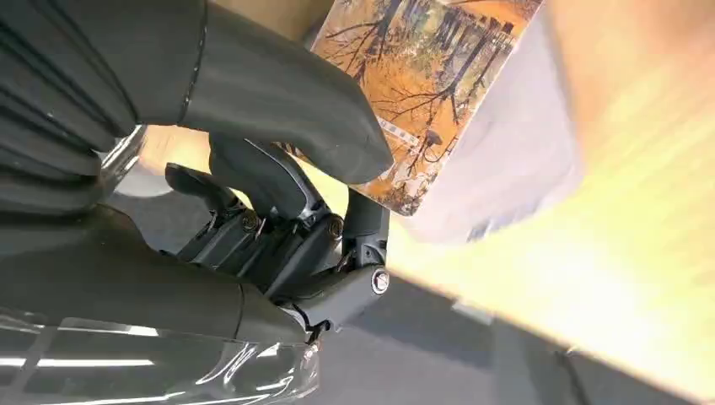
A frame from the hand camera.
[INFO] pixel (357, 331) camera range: 175.4 centimeters
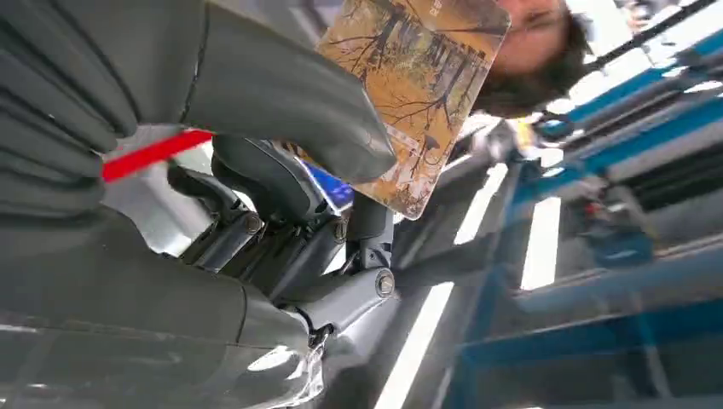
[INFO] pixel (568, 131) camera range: 193.7 centimeters
